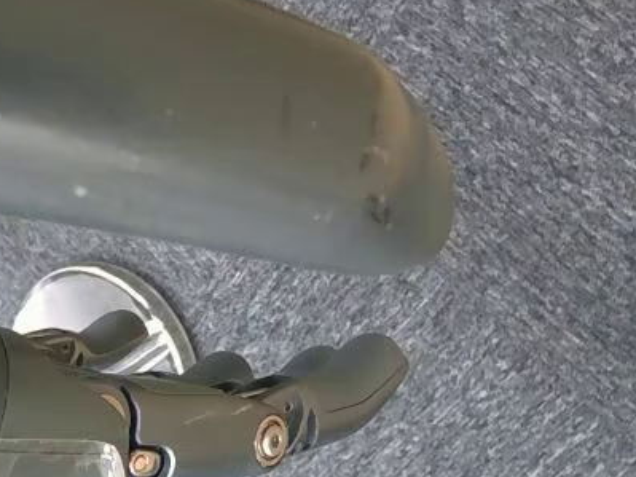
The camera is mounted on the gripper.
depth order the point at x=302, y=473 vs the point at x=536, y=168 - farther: The point at x=302, y=473.
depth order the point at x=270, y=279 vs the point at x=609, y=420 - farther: The point at x=270, y=279.
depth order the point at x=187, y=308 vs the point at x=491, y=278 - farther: The point at x=187, y=308.
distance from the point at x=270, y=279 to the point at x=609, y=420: 0.368 m.
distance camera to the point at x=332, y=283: 0.785 m.
